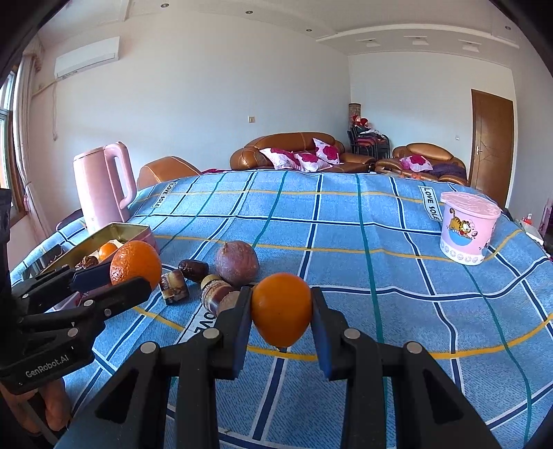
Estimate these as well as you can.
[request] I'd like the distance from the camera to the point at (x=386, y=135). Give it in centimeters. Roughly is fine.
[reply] The point at (x=386, y=135) sits about 341 cm away.
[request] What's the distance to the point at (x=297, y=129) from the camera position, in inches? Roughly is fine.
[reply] It's roughly 121 in from the lens.
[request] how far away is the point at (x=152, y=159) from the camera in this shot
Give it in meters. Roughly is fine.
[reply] The point at (x=152, y=159) sits about 1.95 m away.
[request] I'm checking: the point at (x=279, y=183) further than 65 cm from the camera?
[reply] no
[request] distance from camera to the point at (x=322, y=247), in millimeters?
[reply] Roughly 284 mm.
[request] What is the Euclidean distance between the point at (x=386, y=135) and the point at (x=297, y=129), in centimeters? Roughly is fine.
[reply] It comes to 185 cm.
